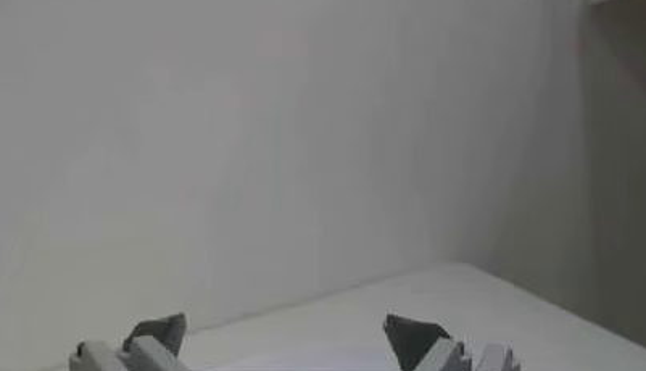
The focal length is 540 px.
distance from camera to the spot at pixel x=355, y=129?
Relative to the camera, the spot at pixel x=355, y=129 sits at a depth of 62.0 centimeters.
Please determine whether the spot at pixel x=66, y=0 is closer to the camera than the spot at pixel x=376, y=236.
yes
Judge whether the spot at pixel x=99, y=87 lies more than 23 centimeters away from the camera.
yes
For the spot at pixel x=437, y=220 and the spot at pixel x=29, y=336, which is farther from the camera?
Of the spot at pixel x=437, y=220 and the spot at pixel x=29, y=336, the one sitting further away is the spot at pixel x=437, y=220.
Range to the spot at pixel x=505, y=68?
In camera coordinates, the spot at pixel x=505, y=68 has a depth of 65.8 centimeters.
